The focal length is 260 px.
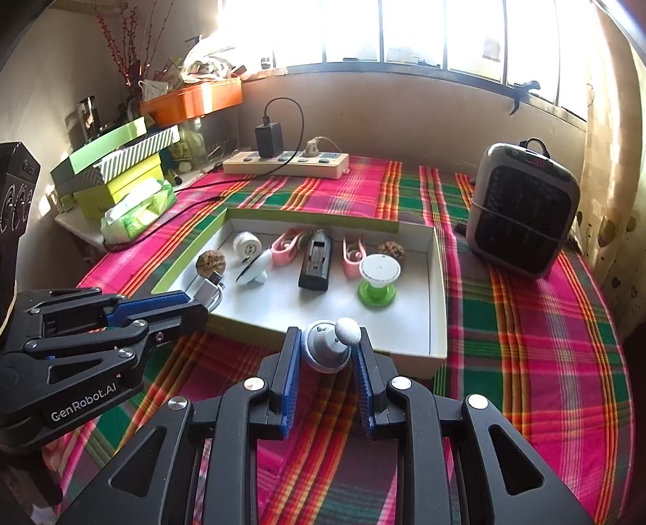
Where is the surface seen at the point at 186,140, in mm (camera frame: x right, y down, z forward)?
(-331, -302, 507)

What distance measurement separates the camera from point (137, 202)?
1.084 ft

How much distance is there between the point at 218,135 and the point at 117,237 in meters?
0.39

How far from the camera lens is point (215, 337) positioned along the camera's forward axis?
19.5 cm

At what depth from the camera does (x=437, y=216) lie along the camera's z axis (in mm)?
324

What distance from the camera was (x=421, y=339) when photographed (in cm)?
18.4

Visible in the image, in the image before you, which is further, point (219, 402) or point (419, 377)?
point (419, 377)

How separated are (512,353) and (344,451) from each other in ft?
0.52

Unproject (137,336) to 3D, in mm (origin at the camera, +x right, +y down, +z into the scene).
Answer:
(-84, 33, 90)

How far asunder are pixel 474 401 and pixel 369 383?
3.7cm

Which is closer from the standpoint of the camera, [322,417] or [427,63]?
[322,417]

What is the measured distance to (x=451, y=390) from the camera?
0.15 meters

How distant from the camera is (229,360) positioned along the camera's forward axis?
180mm

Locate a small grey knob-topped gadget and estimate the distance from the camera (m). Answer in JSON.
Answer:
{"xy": [330, 345], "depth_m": 0.106}

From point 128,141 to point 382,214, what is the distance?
56.4cm

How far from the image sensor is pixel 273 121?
1.921 feet

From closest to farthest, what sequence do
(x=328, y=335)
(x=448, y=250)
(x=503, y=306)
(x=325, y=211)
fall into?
(x=328, y=335) → (x=503, y=306) → (x=448, y=250) → (x=325, y=211)

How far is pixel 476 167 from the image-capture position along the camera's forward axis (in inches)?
18.73
